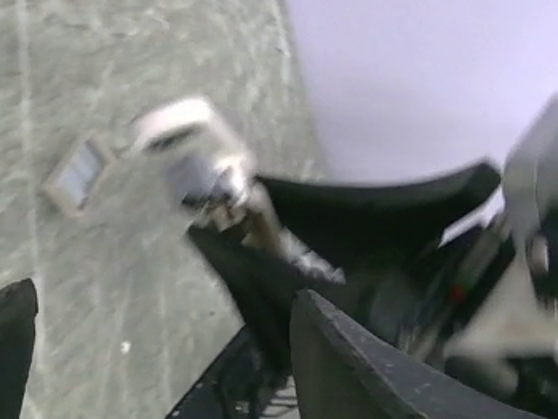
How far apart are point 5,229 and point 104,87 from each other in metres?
0.138

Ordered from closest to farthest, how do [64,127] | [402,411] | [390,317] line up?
1. [402,411]
2. [390,317]
3. [64,127]

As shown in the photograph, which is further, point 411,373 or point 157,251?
point 157,251

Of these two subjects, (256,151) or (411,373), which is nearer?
(411,373)

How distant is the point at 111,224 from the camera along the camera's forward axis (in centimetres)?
43.5

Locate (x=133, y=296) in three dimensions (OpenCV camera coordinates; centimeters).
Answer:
(-10.7, 6.4, 45.1)

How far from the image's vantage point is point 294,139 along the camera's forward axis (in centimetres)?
72.9

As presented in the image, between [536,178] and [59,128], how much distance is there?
312 mm

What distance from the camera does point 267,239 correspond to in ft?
0.941

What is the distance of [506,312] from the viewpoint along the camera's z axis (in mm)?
206

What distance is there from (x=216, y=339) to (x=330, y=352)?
1.486 feet

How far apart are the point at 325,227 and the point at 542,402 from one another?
0.106 metres

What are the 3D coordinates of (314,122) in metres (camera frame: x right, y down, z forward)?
(0.040, -0.106, 0.783)

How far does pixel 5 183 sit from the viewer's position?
13.90 inches

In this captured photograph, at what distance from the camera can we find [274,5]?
70.8 cm

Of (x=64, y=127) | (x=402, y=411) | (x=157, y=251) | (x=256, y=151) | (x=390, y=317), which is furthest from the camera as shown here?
(x=256, y=151)

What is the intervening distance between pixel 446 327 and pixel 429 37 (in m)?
0.585

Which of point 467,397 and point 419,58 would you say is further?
point 419,58

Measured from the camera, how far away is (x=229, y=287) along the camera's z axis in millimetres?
279

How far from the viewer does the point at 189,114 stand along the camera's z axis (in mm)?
205

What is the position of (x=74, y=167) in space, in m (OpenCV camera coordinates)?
(-0.134, -0.028, 0.397)

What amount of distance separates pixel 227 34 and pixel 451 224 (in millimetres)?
423

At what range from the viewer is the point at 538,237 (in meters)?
0.171
